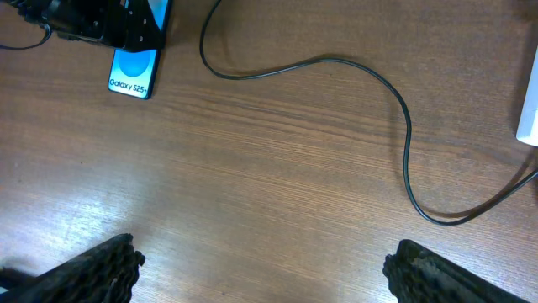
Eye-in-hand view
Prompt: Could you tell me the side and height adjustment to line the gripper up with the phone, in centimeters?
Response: Left by 19.7 cm, up by 1.4 cm.

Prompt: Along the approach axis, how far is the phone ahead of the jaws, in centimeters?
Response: 33.6 cm.

